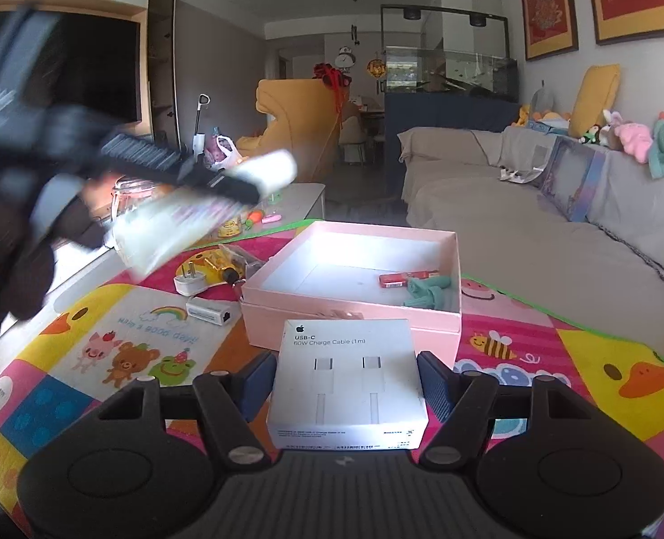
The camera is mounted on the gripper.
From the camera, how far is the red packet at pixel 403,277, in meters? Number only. 0.421
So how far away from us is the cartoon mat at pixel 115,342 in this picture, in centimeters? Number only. 32.7
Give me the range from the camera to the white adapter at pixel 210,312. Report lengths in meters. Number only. 0.362
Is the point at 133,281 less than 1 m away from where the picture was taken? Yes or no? Yes.
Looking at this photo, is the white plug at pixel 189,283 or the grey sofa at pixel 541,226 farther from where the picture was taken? grey sofa
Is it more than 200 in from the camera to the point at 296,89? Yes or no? No.
